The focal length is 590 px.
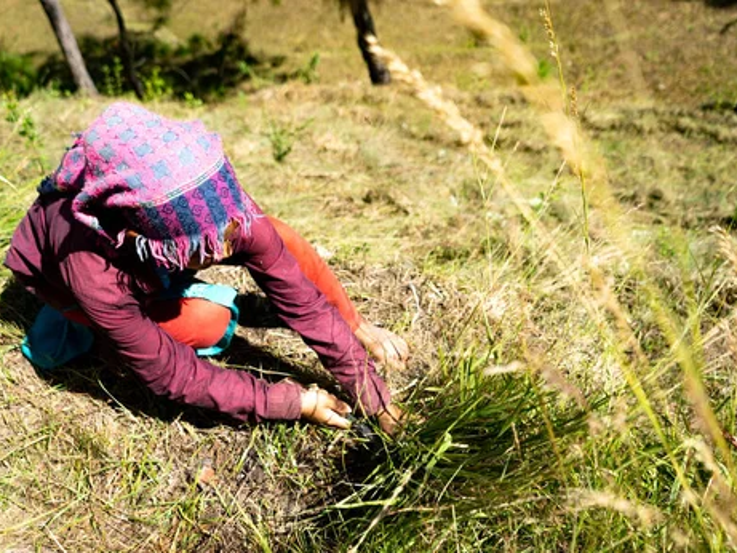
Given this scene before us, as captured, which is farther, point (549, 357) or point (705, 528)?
point (549, 357)

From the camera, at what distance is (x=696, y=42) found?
244 inches

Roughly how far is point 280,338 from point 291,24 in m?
7.90

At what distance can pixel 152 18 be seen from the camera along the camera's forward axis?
8.63m

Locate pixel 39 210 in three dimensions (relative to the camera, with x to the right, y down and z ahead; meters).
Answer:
(-0.89, -0.18, 1.62)

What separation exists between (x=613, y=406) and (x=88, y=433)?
1488 mm

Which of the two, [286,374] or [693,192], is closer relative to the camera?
[286,374]

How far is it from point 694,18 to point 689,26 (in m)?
0.24

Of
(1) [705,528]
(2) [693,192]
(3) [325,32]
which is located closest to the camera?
(1) [705,528]

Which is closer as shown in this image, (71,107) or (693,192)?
(693,192)

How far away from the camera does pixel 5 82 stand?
19.5 feet

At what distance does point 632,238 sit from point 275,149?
2072mm

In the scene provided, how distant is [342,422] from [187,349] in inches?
18.8

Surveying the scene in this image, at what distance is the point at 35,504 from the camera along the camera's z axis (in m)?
1.67

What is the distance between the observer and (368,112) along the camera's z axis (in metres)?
4.60

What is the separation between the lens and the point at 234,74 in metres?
7.59

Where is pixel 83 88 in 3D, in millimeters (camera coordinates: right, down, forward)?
(-2532, -1674, 5299)

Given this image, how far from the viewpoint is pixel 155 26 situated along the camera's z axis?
8.50m

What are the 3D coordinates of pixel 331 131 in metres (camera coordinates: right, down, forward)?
(-0.25, -0.97, 3.95)

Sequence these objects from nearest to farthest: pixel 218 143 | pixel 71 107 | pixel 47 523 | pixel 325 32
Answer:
1. pixel 218 143
2. pixel 47 523
3. pixel 71 107
4. pixel 325 32

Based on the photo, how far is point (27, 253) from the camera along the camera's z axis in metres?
1.66

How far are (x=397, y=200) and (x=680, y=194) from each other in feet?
5.20

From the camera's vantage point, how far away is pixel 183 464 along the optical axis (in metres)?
1.76
